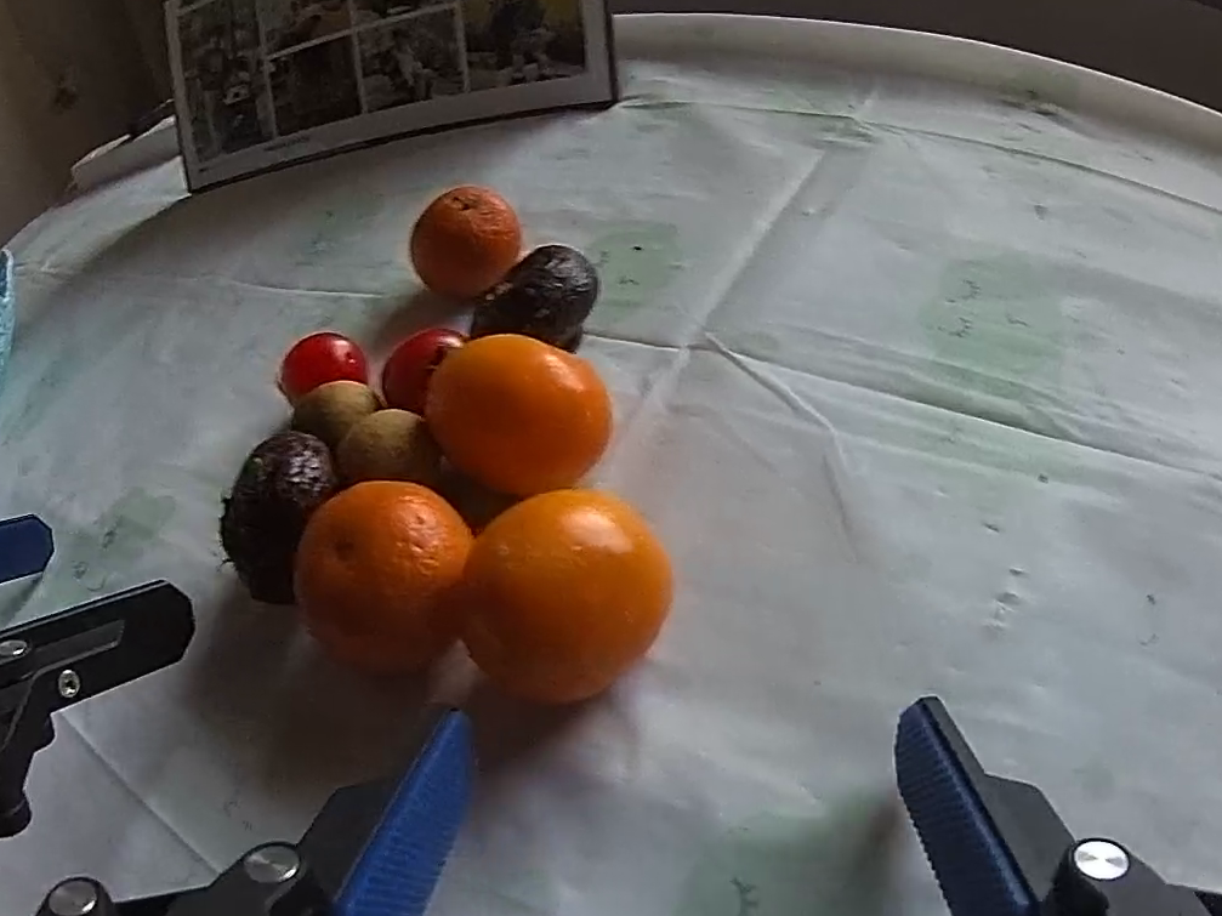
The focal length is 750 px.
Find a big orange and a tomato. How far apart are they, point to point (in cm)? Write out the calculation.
Big orange: at (568, 585), depth ≈ 12.3 cm
Tomato: at (325, 354), depth ≈ 19.3 cm
Gap in the image plane ≈ 10.2 cm
Depth gap = 19.3 − 12.3 = 7.0 cm
Total distance = √(gap in the image plane² + depth gap²) = √(10.2² + 7.0²) = 12.4 cm
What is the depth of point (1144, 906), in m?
0.06
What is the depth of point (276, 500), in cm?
14.2
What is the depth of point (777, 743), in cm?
13.2
